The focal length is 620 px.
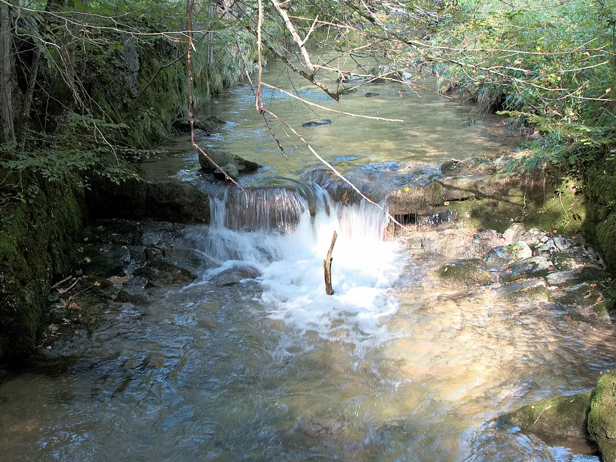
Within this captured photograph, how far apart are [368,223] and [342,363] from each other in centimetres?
326

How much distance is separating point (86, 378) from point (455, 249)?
5.05 meters

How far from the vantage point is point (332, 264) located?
331 inches

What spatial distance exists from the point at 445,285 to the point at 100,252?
4418 mm

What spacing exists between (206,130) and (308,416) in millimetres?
7961

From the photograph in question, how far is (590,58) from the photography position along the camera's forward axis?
7295 mm

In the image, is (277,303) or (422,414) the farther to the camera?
(277,303)

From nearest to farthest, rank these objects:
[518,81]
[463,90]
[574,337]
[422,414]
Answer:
[518,81], [422,414], [574,337], [463,90]

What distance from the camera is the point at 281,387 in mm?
5847

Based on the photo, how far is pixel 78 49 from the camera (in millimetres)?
8058

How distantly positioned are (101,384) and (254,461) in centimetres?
178

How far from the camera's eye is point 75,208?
8.11 metres

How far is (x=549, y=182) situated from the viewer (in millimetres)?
8833

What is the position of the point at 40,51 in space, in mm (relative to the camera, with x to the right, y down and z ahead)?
(-2977, -1991, 6694)

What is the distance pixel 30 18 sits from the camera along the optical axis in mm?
5579

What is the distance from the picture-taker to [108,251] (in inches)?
317

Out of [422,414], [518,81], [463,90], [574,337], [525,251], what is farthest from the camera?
[463,90]

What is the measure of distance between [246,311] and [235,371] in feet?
4.23

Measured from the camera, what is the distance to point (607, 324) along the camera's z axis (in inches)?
265

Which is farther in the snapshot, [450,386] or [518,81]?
[450,386]

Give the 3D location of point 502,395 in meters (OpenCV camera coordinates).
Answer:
(1.72, 1.45, 5.66)

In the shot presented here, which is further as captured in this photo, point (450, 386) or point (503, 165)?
point (503, 165)

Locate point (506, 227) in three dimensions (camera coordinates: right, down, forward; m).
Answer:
(2.75, -0.06, 8.80)
